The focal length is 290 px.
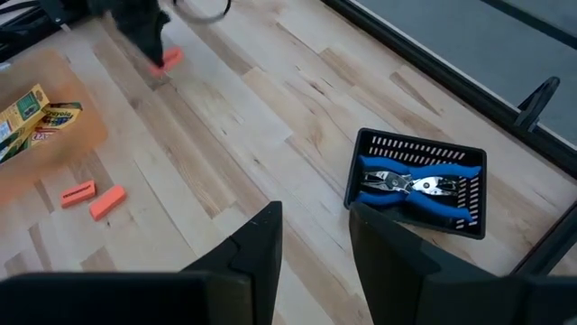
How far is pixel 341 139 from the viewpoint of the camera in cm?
44.2

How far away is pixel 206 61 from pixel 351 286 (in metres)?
0.442

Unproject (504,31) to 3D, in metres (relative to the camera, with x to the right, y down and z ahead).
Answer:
(1.146, -0.705, 1.541)

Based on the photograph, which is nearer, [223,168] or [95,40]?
[223,168]

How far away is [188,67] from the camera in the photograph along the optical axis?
0.532 meters

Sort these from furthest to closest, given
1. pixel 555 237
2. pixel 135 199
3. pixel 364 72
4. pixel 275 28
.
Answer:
pixel 275 28 → pixel 364 72 → pixel 135 199 → pixel 555 237

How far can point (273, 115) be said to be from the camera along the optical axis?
1.546 ft

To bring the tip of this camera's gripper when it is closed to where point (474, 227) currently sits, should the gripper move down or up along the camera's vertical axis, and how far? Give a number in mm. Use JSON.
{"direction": "down", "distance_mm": 54}

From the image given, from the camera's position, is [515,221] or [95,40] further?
[95,40]

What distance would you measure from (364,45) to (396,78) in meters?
0.086

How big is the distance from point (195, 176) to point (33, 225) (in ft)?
0.824

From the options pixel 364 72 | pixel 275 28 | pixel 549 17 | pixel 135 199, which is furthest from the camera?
pixel 549 17

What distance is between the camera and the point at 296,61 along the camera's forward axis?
20.13 inches

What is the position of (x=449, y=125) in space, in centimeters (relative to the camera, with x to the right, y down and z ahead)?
(23.9, -5.8, 43.4)

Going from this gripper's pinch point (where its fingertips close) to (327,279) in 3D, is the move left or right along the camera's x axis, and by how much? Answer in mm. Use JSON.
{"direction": "right", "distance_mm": 38}

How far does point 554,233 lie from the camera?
1.147 ft

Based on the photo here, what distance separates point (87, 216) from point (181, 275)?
1.619 ft

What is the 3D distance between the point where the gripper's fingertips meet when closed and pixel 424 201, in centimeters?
28.8

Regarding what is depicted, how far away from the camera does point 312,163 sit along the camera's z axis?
0.430m

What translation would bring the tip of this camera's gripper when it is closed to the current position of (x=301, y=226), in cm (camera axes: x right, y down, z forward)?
(0.6, 6.5, 28.6)

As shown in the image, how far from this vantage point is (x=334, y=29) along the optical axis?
1.751 ft

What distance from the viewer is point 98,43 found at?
1.906 feet

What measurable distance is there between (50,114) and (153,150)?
0.675 ft

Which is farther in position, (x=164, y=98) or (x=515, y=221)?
(x=164, y=98)

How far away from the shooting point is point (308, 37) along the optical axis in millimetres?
532

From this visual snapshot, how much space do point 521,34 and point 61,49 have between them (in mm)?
1997

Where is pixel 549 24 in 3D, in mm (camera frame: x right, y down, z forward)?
(1383, -737, 1542)
